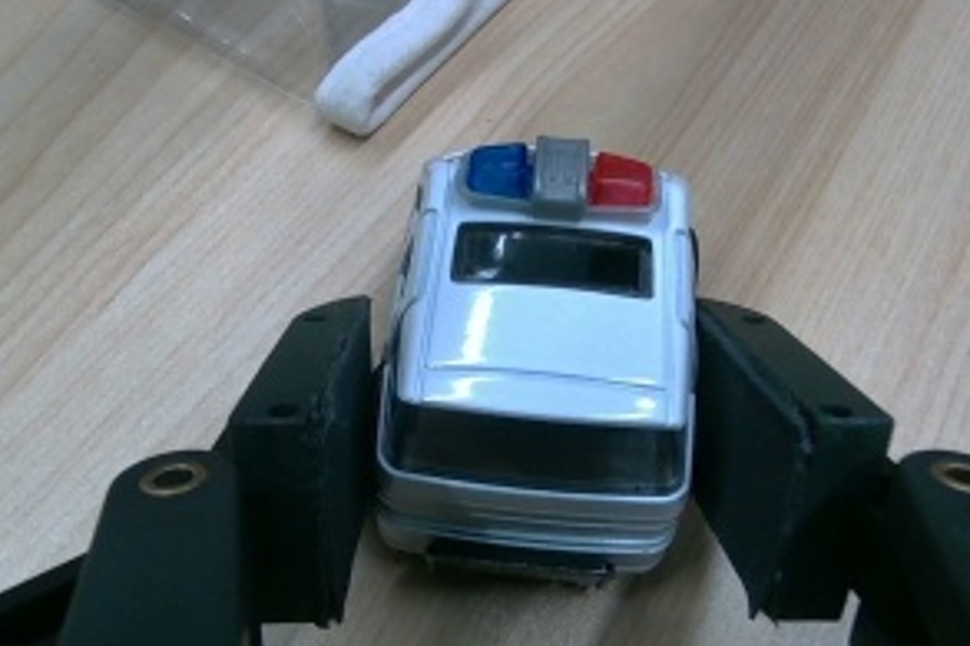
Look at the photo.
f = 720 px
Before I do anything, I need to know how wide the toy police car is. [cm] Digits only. 3.6
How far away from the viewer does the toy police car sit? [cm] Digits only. 8.1
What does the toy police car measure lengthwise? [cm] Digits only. 5.4
